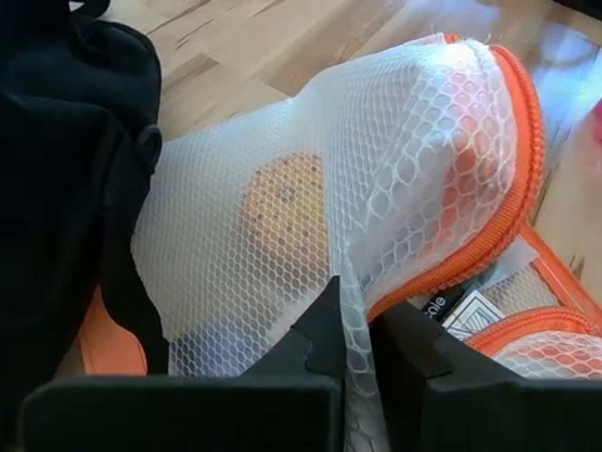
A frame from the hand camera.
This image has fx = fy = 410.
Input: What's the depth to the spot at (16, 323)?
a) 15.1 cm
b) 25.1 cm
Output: a
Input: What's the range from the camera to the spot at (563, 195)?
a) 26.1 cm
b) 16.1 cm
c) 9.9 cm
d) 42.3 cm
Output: a
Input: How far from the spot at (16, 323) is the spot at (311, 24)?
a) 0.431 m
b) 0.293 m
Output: b
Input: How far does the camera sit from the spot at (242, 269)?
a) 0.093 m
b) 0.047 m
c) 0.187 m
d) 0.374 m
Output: c
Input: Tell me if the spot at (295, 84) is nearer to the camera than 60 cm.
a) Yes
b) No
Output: a
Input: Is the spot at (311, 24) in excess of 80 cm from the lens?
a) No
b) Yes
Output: a
